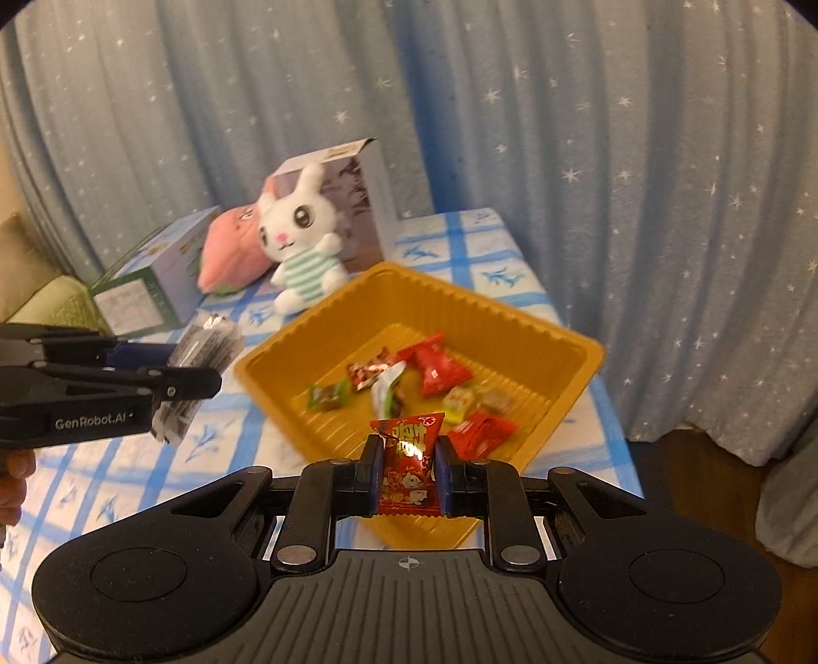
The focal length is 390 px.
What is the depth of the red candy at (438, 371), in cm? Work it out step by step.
True size: about 5.5 cm
Endpoints: (418, 343), (451, 388)
Apparent size = sqrt((451 - 418)^2 + (388 - 343)^2) = 56 px
Depth = focal length * true size / apparent size = 390 * 5.5 / 56 = 38.3 cm
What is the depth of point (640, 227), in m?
0.57
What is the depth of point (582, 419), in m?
0.31
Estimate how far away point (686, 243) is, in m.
0.60
